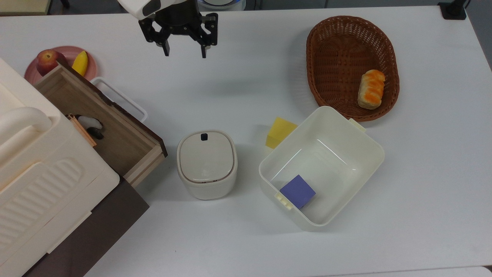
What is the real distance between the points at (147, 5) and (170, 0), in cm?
3.7
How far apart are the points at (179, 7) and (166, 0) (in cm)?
3.6
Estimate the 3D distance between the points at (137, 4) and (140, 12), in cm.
1.2
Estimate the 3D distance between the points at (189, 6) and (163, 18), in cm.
4.9
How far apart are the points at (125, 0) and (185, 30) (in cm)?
13.6
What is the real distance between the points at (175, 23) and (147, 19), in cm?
7.5
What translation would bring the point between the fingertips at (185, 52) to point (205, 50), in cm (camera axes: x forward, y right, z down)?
-1.8, 4.3, 0.2
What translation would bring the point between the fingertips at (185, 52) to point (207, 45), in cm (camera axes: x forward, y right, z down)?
-3.4, 4.9, -0.4
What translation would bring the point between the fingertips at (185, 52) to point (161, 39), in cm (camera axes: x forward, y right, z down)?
-5.2, -3.8, -1.1
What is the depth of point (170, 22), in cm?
57.3
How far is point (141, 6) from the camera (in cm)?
49.3
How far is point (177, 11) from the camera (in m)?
0.549
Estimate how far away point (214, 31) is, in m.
0.625
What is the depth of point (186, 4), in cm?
54.7
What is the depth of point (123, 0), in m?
0.497
